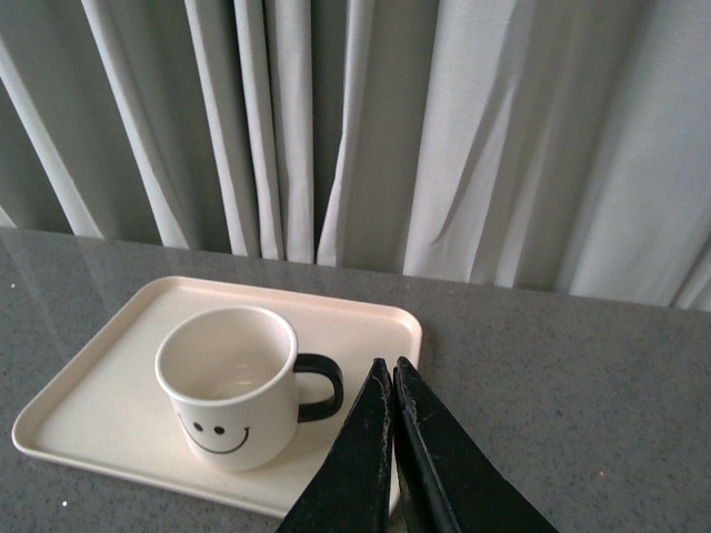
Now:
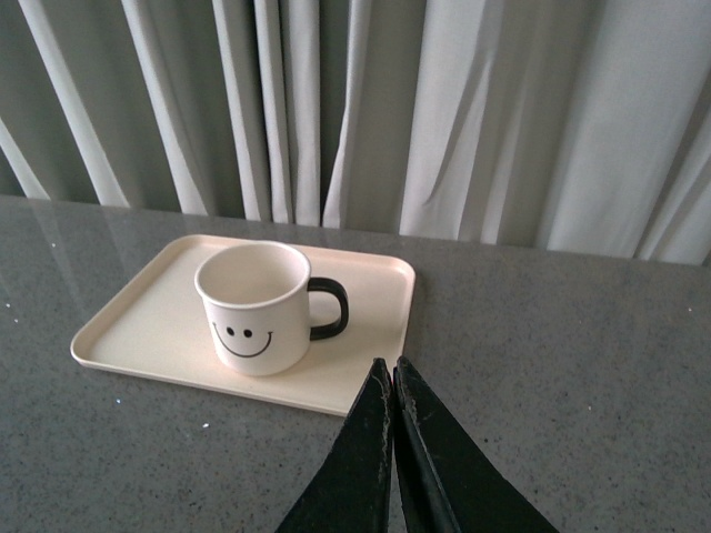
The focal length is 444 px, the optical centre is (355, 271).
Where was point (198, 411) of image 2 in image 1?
[160, 519]
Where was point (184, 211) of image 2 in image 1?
[164, 243]
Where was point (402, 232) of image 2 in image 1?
[406, 273]
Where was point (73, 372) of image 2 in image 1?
[15, 461]
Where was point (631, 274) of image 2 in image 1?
[669, 327]
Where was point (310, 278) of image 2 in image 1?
[297, 355]
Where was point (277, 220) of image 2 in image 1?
[266, 256]
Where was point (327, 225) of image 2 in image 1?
[321, 263]
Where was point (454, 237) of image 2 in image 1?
[466, 279]
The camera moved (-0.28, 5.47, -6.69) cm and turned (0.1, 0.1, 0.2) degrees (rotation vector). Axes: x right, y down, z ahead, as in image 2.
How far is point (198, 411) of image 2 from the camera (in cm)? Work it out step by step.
Match in image 1: (160, 519)
Lens distortion: small
With the camera's turn undone = (160, 519) rotated by (-0.1, -0.1, -0.2) degrees = (160, 521)
Parallax in y = 521 - 411 = 110 px
Pixels from centre = 521 - 271 = 250 px
Depth = (focal length × move down - pixels from centre × move ahead) / parallax = (444 × 5.47 - 250 × (-6.69)) / 110 = (2428.68 - (-1672.5)) / 110 = 4101.18 / 110 = 37.3 cm
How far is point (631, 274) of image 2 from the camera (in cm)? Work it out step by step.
Match in image 1: (669, 327)
Lens distortion: small
With the camera's turn undone = (669, 327) rotated by (-0.1, -0.1, -0.2) degrees = (668, 327)
Parallax in y = 327 - 274 = 53 px
Pixels from centre = 327 - 271 = 56 px
Depth = (focal length × move down - pixels from centre × move ahead) / parallax = (444 × 5.47 - 56 × (-6.69)) / 53 = (2428.68 - (-374.64)) / 53 = 2803.32 / 53 = 52.9 cm
